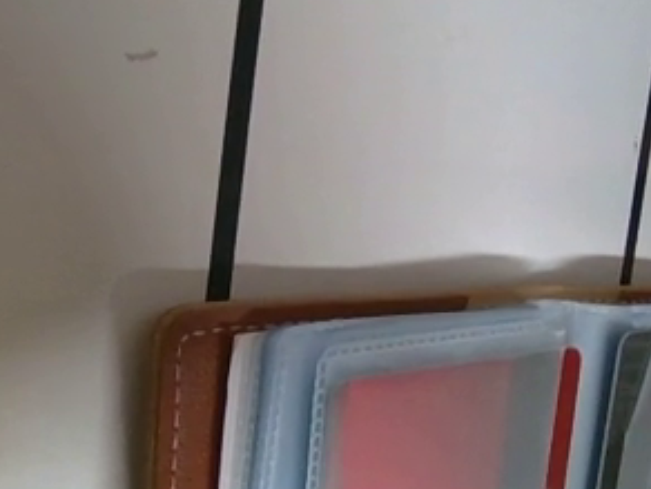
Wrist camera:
1. Looking at this photo, what's the depth of the surface at (159, 463)?
Roughly 11.3 cm
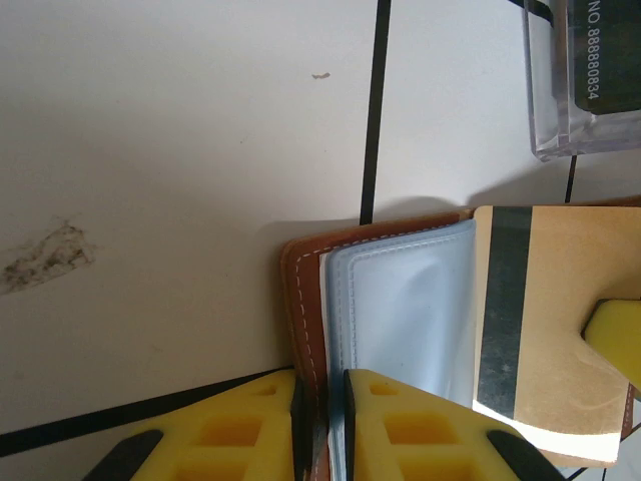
2. Looking at this photo, what's the depth of the surface at (304, 61)?
Roughly 8.0 cm
